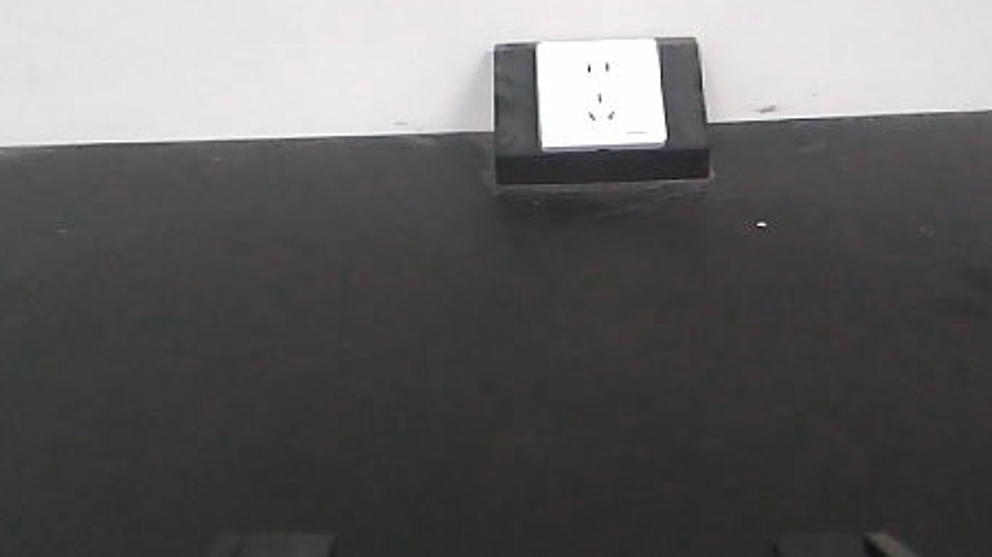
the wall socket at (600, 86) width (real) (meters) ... 0.084
